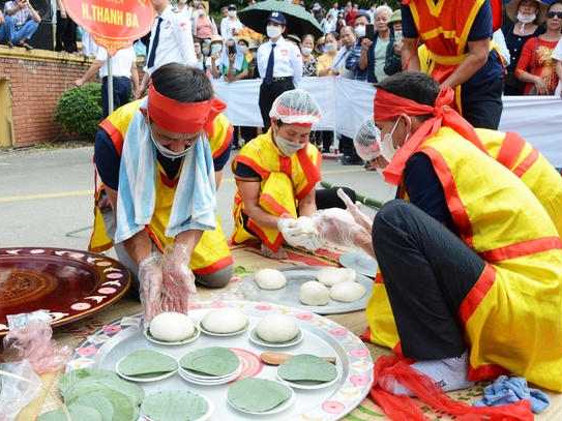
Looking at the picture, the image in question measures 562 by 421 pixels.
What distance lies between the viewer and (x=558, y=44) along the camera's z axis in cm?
516

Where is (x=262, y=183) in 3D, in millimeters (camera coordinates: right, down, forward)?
(-116, -168, 3516)

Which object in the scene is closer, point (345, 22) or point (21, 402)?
point (21, 402)

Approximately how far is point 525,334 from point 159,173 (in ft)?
5.68

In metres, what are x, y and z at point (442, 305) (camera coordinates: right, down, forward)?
(0.52, 0.31, 1.80)

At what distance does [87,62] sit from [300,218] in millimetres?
9233

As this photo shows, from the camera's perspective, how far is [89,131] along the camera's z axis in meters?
10.0

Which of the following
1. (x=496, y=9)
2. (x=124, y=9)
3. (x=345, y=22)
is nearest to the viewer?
(x=496, y=9)

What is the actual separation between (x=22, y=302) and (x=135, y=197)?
62 centimetres

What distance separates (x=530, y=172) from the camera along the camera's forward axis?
7.85ft

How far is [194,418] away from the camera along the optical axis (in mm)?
1582

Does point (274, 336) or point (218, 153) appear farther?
point (218, 153)

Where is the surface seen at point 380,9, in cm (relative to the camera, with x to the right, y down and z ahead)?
(119, -241, 676)

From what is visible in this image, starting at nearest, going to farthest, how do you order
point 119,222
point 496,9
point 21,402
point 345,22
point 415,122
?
point 21,402
point 415,122
point 119,222
point 496,9
point 345,22

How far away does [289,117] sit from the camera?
329cm

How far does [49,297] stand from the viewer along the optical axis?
2.30m

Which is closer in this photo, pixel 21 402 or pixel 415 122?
pixel 21 402

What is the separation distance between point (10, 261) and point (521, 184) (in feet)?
7.36

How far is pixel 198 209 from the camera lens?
2.53 m

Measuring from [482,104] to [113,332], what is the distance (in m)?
2.48

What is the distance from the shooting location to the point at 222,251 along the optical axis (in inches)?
116

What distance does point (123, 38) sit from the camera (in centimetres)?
406

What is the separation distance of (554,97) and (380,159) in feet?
12.0
